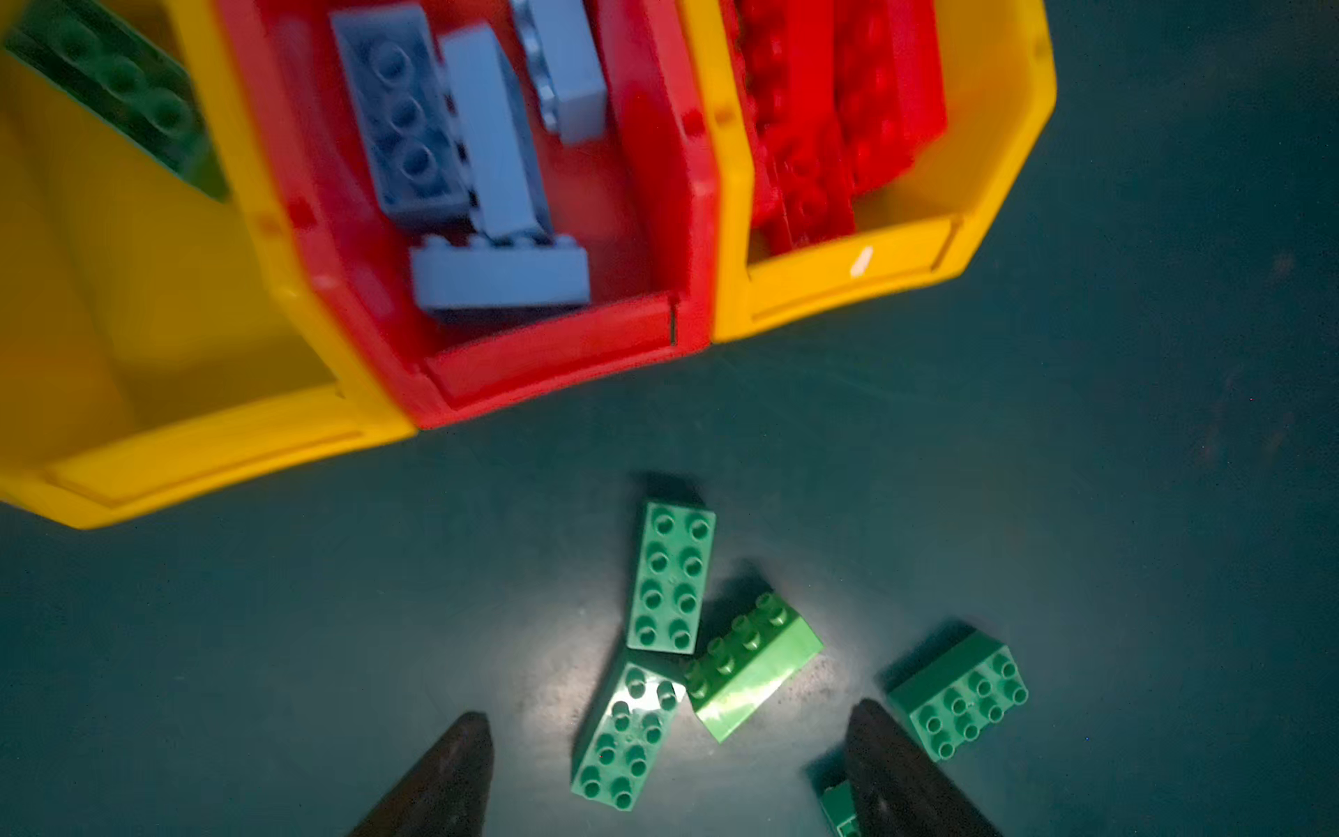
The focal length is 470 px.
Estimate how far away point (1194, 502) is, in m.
0.278
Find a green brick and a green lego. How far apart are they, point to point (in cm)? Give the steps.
Green brick: at (959, 695), depth ≈ 24.2 cm
Green lego: at (109, 91), depth ≈ 16.0 cm
Gap in the image plane ≈ 41.5 cm
Depth gap = 24.2 - 16.0 = 8.2 cm
Straight-line distance = sqrt(gap in the image plane^2 + depth gap^2) = sqrt(41.5^2 + 8.2^2) = 42.3 cm
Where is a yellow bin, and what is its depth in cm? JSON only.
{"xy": [183, 376], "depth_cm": 18.9}
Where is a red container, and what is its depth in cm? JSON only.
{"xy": [621, 190], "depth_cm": 20.6}
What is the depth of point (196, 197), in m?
0.185
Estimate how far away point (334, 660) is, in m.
0.211
